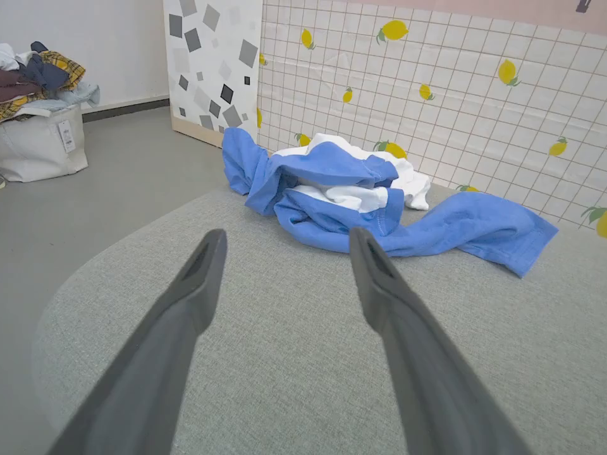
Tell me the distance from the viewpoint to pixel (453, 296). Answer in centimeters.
29.1 centimeters
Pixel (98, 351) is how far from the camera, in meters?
0.229 meters
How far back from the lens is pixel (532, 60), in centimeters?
75.3 centimeters
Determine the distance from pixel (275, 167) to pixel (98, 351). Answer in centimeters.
22.8 centimeters
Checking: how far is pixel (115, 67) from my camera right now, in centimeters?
149.1 centimeters
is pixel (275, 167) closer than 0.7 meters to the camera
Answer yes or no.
yes
